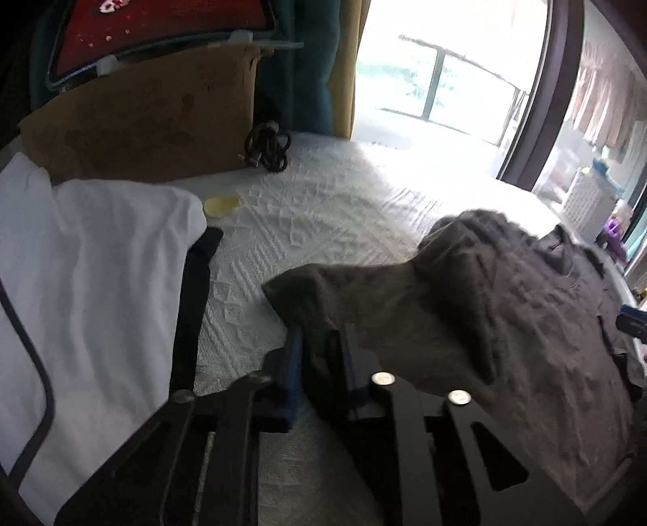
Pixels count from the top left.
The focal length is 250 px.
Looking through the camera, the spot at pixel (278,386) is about 74 millimetres away.
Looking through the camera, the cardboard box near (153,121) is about 156 millimetres away.
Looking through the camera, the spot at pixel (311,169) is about 252 millimetres away.
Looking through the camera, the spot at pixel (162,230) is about 118 millimetres away.
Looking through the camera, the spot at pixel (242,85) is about 168 millimetres away.
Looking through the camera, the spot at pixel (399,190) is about 251 millimetres away.
